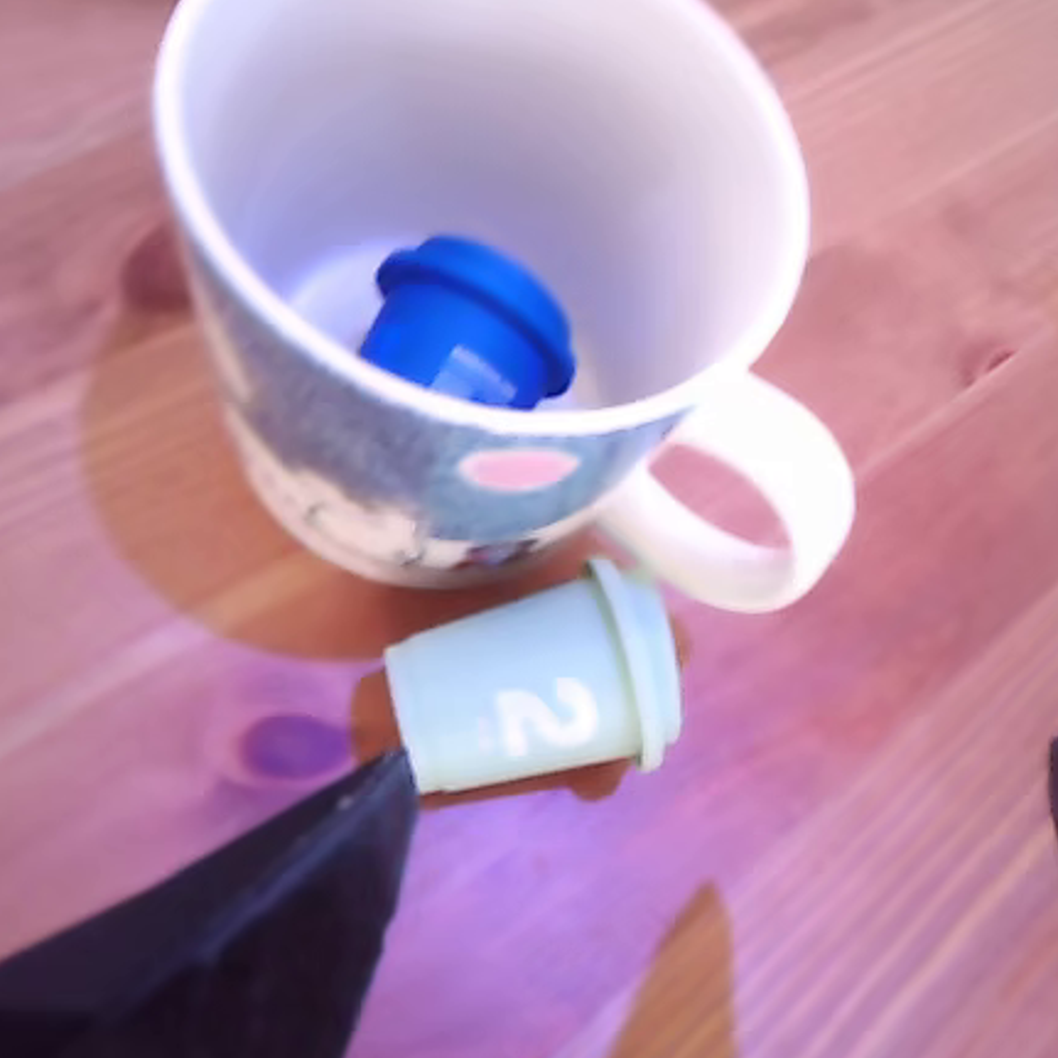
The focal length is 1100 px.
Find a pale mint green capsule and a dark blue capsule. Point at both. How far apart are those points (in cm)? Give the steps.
Pale mint green capsule: at (541, 703), depth ≈ 17.2 cm
Dark blue capsule: at (467, 327), depth ≈ 17.5 cm
Gap in the image plane ≈ 6.0 cm
Depth gap = 17.5 − 17.2 = 0.3 cm
Total distance = √(gap in the image plane² + depth gap²) = √(6.0² + 0.3²) = 6.0 cm
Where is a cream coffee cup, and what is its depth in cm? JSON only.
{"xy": [514, 128], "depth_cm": 18.6}
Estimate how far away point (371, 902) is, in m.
0.114
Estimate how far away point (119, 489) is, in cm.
18.7
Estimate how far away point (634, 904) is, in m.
0.191
